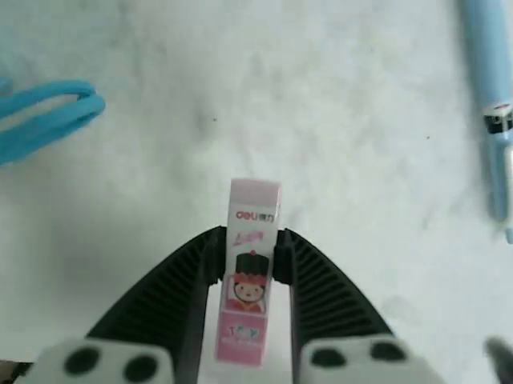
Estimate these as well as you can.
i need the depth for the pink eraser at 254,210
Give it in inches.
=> 5 in.
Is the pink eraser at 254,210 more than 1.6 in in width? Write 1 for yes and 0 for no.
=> 0
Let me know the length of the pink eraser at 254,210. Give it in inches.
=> 3 in.
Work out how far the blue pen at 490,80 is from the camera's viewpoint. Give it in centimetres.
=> 16 cm.
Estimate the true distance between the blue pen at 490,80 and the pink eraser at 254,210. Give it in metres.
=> 0.12 m.
